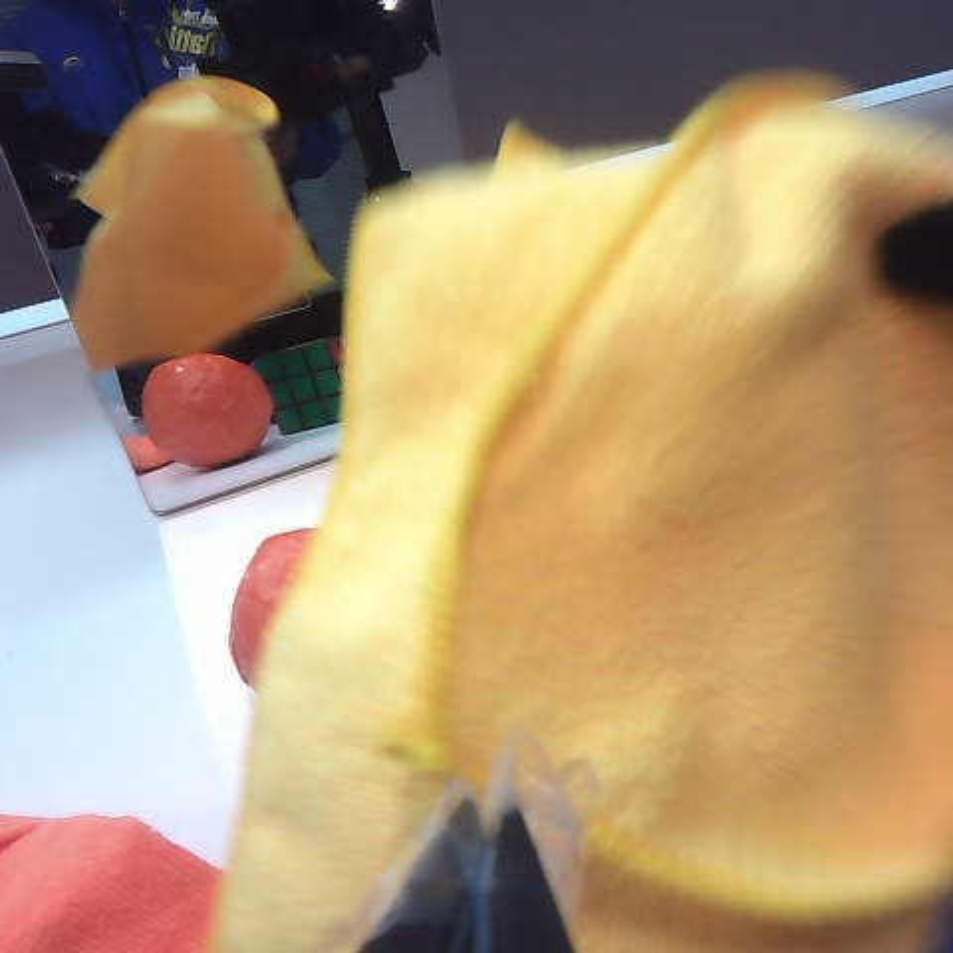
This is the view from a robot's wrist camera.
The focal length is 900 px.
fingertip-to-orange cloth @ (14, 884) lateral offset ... left: 0.152 m
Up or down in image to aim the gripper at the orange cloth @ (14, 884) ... down
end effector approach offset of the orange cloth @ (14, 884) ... 0.104 m
